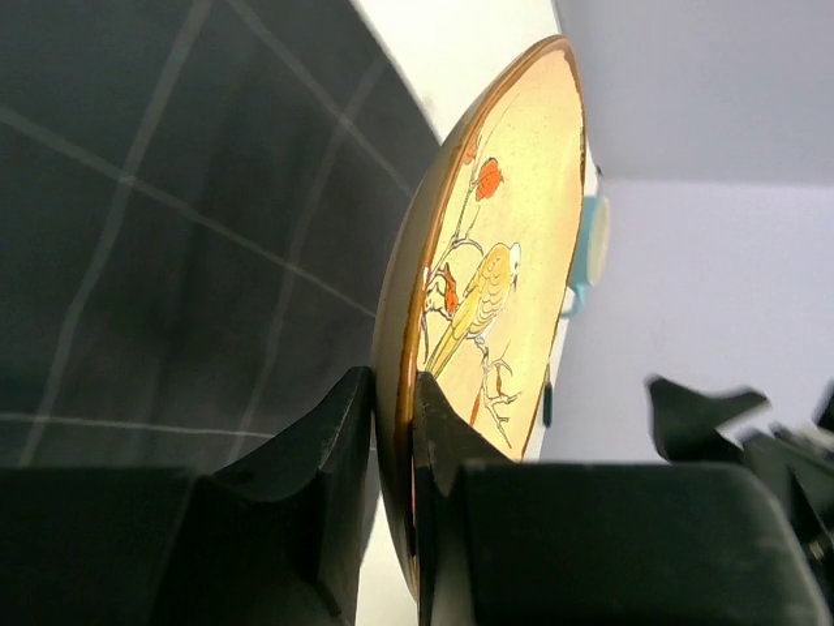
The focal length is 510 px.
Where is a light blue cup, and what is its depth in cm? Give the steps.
Location: (594, 227)
Endpoints: (578, 312), (601, 196)
Apparent span = sqrt((601 - 578)^2 + (312 - 196)^2) = 118 px
Physical span: about 11.1 cm
Depth = focal length * physical span / apparent span = 510 * 11.1 / 118 = 48.0 cm
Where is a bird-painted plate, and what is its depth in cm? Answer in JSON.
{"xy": [478, 266], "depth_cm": 18.1}
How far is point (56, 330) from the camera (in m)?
0.16
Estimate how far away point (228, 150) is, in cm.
21.6
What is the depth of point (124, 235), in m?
0.18
